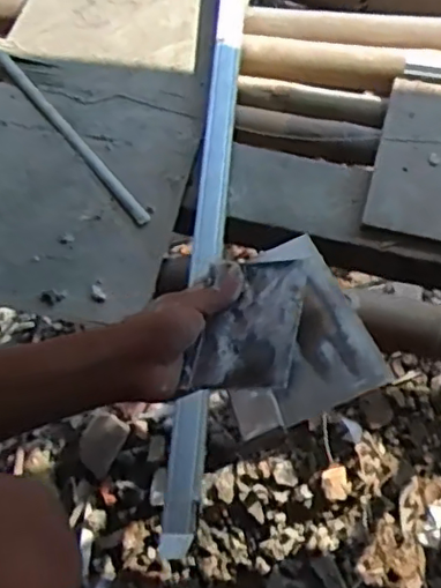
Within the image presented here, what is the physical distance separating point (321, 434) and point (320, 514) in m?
0.246

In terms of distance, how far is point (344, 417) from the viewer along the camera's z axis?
2055 mm

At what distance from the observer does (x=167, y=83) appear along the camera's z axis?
3.311ft

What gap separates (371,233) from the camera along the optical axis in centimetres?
87.7

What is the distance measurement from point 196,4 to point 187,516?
75.5 cm

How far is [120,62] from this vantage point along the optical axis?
3.485 feet

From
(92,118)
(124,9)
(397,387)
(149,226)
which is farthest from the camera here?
(397,387)

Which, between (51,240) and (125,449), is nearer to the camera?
(51,240)

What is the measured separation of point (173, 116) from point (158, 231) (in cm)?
18.4

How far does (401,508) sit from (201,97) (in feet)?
5.125

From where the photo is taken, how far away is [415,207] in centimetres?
87.0

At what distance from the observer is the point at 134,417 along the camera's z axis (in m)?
2.463

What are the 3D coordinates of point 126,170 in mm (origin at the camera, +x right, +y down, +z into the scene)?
(-127, -168, 955)

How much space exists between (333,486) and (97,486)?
843mm

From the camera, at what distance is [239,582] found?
2261mm

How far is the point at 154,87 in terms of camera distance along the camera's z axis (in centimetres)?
100.8

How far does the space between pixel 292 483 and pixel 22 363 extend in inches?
69.72

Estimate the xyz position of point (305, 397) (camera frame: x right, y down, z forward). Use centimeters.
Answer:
(6.2, 7.6, 51.6)

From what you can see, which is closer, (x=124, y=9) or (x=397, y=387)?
(x=124, y=9)

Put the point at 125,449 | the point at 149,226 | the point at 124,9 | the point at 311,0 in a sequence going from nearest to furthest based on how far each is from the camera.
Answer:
1. the point at 149,226
2. the point at 124,9
3. the point at 311,0
4. the point at 125,449

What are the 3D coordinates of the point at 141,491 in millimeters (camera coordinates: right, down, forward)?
(-266, 669, 2435)

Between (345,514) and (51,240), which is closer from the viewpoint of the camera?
(51,240)

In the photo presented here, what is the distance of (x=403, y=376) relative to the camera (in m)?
2.050
